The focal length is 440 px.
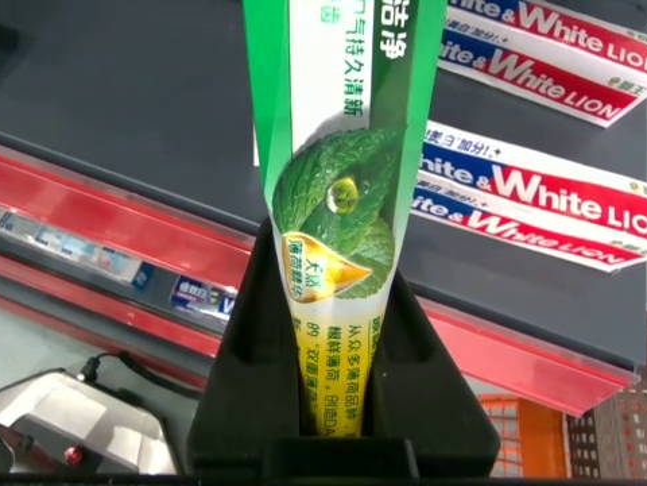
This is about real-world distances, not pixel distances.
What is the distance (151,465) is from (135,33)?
78.7cm

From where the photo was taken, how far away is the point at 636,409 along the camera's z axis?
0.398m

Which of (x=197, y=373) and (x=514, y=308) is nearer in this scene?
(x=514, y=308)

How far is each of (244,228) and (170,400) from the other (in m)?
0.877

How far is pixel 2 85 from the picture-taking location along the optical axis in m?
0.248

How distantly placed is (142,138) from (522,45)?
0.235 metres

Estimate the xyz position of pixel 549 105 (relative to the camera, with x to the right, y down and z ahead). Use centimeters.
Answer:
(15.0, -9.2, 30.9)

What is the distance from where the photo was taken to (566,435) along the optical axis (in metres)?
0.364

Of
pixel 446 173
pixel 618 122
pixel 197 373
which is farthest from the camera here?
pixel 197 373

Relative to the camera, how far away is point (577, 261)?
27.1cm

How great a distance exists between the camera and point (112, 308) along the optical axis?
25.31 inches

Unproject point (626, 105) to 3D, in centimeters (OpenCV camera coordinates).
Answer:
(18.9, -8.6, 29.2)

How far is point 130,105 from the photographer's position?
0.855 feet

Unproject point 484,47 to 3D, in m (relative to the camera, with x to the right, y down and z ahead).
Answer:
(0.100, -0.122, 0.285)

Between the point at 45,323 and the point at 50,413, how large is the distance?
29.0cm

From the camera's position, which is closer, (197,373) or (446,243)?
(446,243)

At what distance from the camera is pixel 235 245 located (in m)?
0.247

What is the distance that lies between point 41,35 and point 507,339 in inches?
13.20

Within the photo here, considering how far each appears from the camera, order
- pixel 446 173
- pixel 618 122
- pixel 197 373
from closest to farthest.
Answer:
pixel 446 173 < pixel 618 122 < pixel 197 373

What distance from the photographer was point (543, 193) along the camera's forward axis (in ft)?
0.749

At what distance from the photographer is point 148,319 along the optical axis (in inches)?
24.79

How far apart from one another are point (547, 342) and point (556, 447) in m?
0.175
